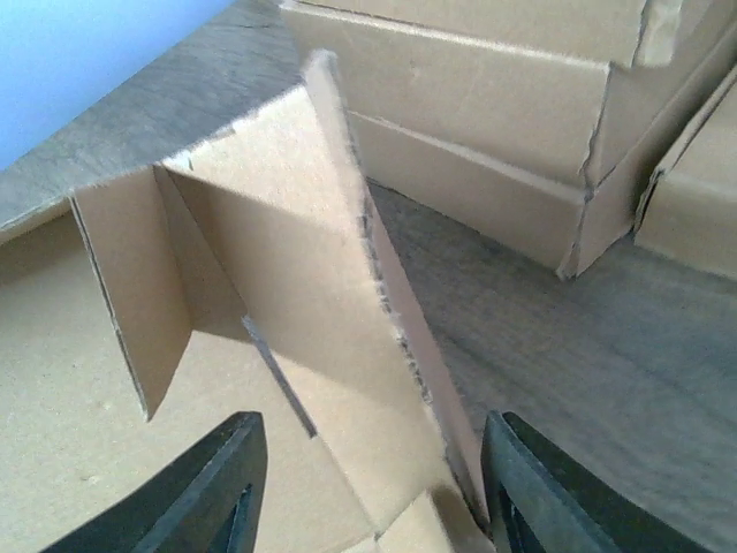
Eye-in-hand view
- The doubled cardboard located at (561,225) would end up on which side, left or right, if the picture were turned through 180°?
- Left.
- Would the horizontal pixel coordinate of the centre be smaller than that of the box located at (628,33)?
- Yes.
